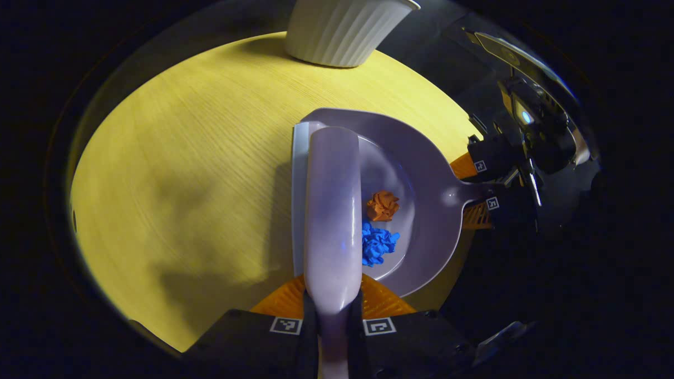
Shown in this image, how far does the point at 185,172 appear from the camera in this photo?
0.454ft

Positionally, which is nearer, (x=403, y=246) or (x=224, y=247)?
(x=224, y=247)

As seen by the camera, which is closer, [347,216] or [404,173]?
[347,216]

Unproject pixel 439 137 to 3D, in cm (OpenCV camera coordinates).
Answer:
(17.5, -10.1, 25.7)

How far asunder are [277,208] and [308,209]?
5.8 cm

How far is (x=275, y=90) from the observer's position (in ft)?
0.659

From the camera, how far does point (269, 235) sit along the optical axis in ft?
0.492

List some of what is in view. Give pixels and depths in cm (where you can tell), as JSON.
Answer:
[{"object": "ribbed white bin", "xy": [345, 24]}, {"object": "broom", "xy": [331, 213], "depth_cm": 11.1}]

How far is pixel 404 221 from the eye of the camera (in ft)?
0.647

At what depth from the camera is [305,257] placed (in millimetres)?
104

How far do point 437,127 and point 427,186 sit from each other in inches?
6.07

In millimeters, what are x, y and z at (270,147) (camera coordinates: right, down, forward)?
(-70, -52, 176)

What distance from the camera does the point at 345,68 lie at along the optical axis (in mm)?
283

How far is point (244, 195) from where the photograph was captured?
0.155m

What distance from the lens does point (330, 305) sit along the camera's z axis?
0.089 meters

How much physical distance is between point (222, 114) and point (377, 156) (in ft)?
0.667

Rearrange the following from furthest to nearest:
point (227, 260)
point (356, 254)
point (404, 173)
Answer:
1. point (404, 173)
2. point (227, 260)
3. point (356, 254)

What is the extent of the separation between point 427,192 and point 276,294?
20.3 cm
